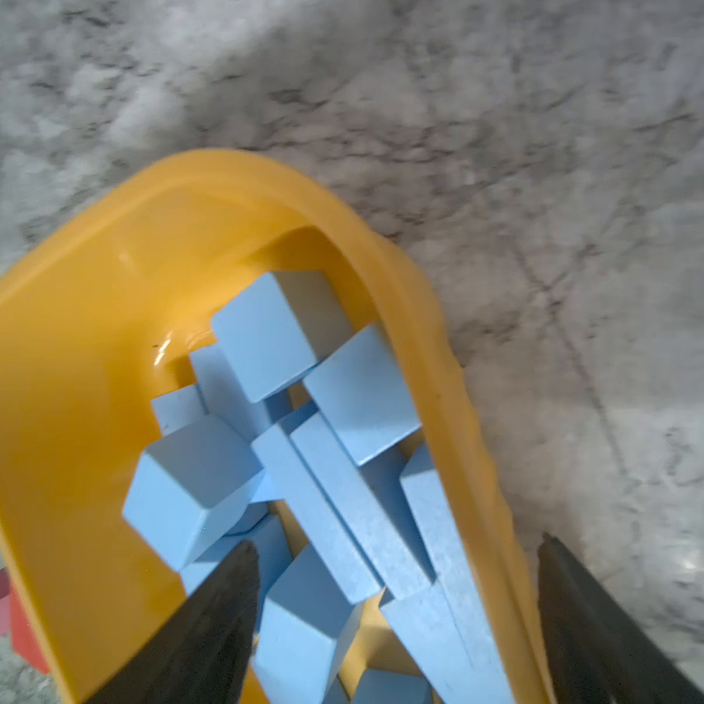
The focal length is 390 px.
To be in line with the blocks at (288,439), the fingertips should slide 3.6 centimetres to the left.
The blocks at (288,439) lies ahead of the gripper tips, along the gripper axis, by 3.6 centimetres.
